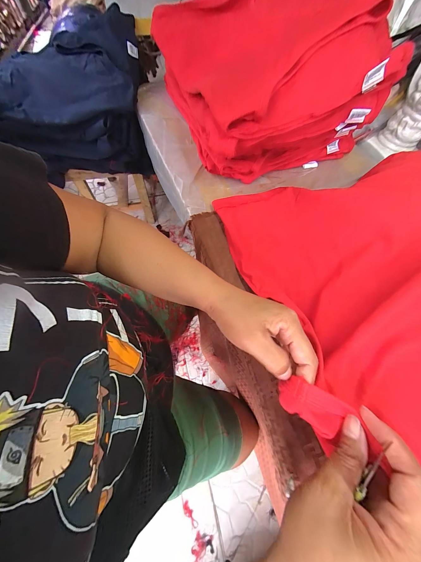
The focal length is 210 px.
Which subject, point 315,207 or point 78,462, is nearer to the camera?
point 78,462

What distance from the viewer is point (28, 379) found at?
0.146 meters

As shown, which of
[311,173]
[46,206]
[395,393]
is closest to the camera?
[46,206]

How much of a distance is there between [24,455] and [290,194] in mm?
471

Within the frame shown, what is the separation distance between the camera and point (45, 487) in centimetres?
14.0

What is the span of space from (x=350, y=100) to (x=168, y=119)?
43.9 centimetres

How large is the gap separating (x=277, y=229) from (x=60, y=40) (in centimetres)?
84.2

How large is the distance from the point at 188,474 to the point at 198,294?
35.3cm

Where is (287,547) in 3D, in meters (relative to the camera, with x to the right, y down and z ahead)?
(0.048, 0.163, 0.143)

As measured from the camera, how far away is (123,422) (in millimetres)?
231

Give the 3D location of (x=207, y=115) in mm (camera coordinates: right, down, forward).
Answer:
(-4, -307, 363)

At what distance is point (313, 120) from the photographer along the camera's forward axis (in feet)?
1.168

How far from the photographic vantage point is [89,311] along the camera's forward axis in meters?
0.200

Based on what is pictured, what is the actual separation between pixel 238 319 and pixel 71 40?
3.060ft

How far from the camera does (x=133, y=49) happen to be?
574mm

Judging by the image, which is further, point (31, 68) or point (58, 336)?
point (31, 68)

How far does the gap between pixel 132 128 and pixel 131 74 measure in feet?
0.544

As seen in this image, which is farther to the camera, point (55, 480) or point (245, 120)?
point (245, 120)

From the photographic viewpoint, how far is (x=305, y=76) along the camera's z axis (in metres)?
0.323

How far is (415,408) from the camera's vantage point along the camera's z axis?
0.751ft

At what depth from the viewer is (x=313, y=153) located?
0.460 meters

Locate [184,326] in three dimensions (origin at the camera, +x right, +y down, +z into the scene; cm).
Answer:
(-5.9, 10.2, 50.9)

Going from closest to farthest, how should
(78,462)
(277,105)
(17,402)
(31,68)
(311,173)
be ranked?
1. (17,402)
2. (78,462)
3. (277,105)
4. (311,173)
5. (31,68)
